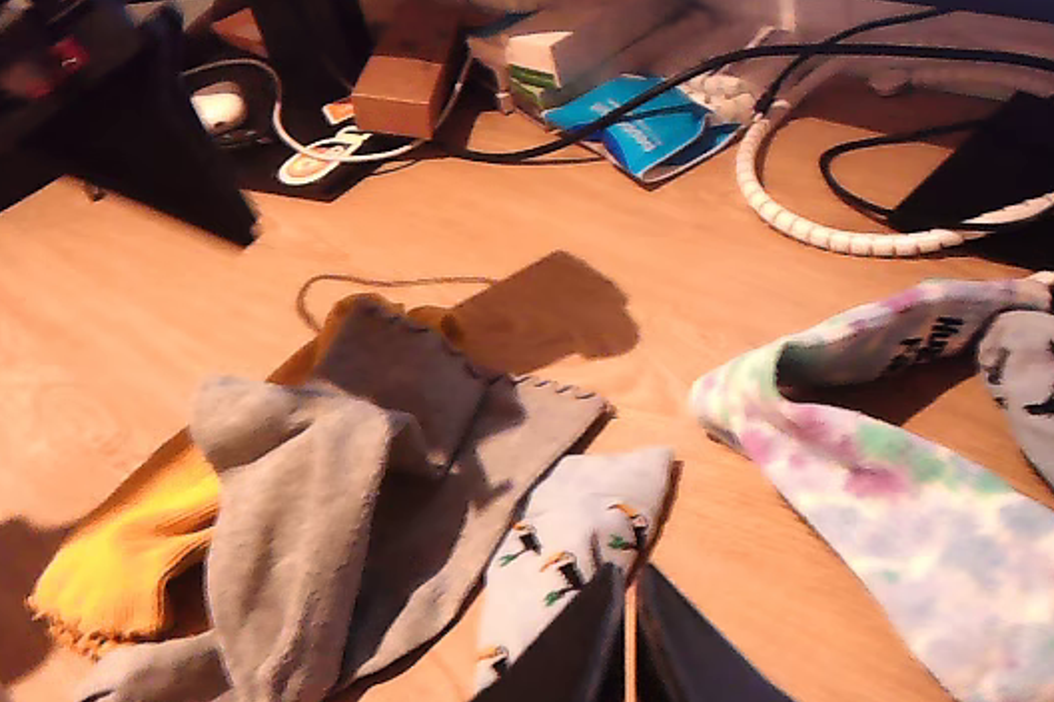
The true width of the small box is 6.5 centimeters.
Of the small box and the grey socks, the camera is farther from the small box.
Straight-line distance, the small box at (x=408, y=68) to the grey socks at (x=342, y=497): 40.6 centimeters.
